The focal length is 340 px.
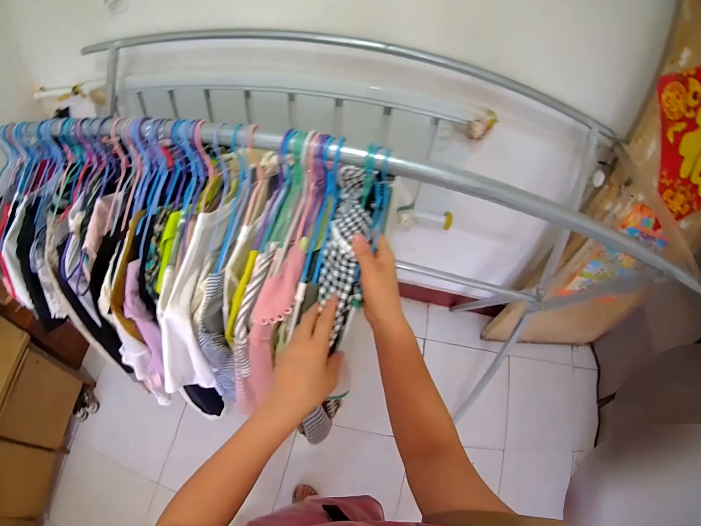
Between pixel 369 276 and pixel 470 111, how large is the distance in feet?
2.303

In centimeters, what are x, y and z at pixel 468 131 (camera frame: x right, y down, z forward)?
(36.4, -38.7, 91.0)

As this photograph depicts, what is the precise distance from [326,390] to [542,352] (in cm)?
166.9

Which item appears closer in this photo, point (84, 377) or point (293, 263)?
point (293, 263)

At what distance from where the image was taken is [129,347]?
1.711 ft

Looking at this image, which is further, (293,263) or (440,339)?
(440,339)

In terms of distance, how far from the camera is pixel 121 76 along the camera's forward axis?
0.840m

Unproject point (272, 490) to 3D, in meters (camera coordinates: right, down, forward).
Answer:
(-0.264, 0.884, 1.069)

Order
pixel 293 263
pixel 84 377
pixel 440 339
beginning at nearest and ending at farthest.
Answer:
pixel 293 263, pixel 84 377, pixel 440 339

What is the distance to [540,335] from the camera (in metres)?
1.513

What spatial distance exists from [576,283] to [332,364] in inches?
48.43

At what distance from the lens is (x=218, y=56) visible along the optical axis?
32.14 inches

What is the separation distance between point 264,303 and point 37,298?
53.3 centimetres

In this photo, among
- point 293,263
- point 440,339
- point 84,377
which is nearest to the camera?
point 293,263

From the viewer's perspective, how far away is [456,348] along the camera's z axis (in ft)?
4.980

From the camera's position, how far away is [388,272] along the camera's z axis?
446mm

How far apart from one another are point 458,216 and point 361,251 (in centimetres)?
103.1

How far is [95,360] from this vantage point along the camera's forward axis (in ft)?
4.090

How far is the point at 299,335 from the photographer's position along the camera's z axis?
407 mm

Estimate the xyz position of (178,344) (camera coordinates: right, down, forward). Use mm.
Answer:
(-259, 126, 455)

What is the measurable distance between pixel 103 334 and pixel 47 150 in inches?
16.44

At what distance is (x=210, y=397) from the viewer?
689 mm
